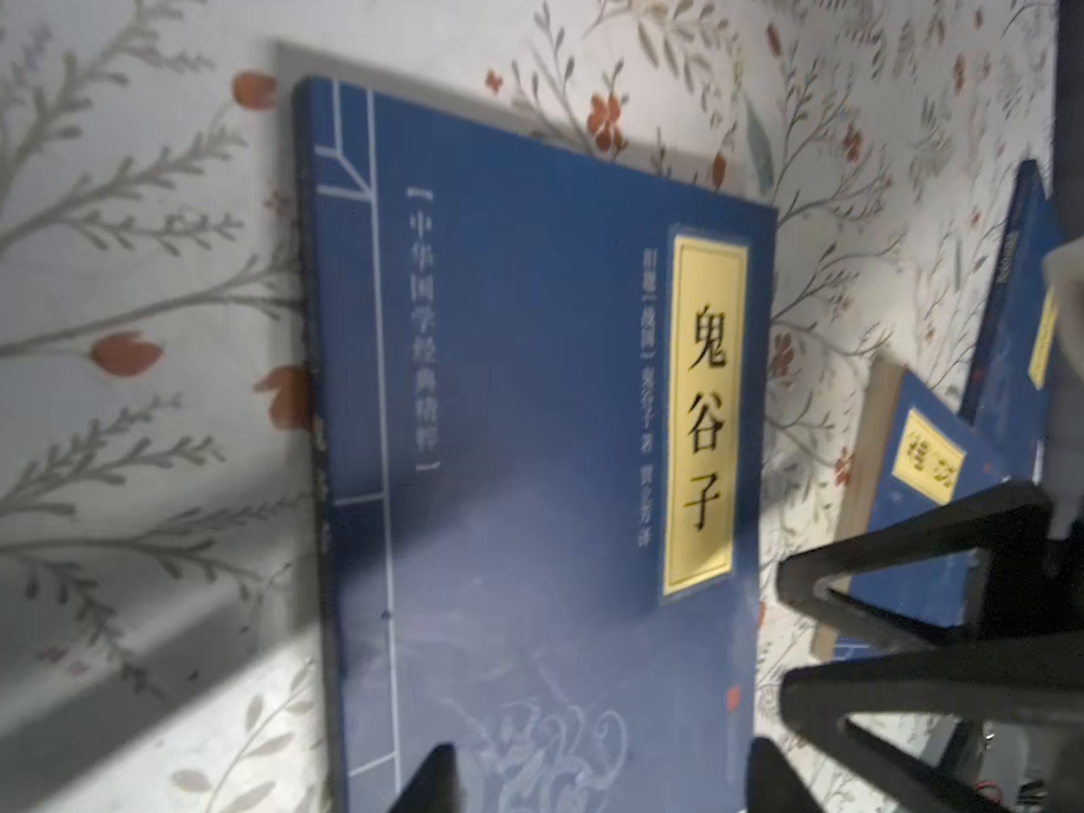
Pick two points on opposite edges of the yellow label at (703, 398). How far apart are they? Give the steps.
True size ~ 9.9 cm
Opposite edges: (695, 584), (710, 241)
Apparent size = sqrt((710 - 695)**2 + (584 - 241)**2) = 343 px
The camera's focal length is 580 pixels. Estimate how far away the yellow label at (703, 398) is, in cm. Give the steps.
Depth = focal length * true size / apparent size = 580 * 9.9 / 343 = 16.7 cm
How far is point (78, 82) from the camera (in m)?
0.080
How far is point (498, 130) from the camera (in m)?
0.119
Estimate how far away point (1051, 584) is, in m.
0.169
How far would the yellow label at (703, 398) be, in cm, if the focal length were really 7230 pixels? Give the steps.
Depth = focal length * true size / apparent size = 7230 * 9.9 / 343 = 208.7 cm
